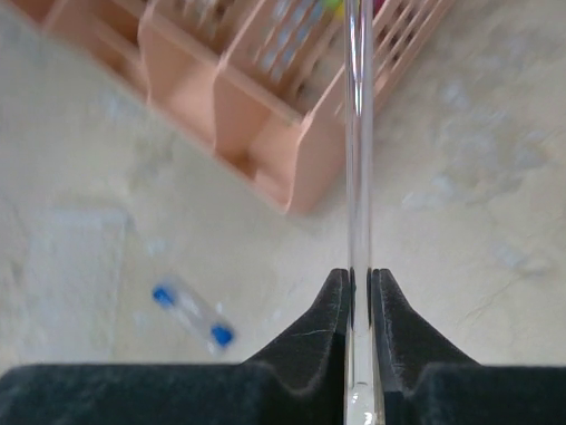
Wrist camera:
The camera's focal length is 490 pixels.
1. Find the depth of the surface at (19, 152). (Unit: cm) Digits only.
55.1
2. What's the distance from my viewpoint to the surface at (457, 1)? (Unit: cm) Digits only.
37.4
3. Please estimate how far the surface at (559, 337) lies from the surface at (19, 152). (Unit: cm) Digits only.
54.2
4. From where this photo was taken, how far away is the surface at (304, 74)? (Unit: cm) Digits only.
41.9
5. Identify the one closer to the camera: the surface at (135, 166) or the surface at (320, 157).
surface at (320, 157)
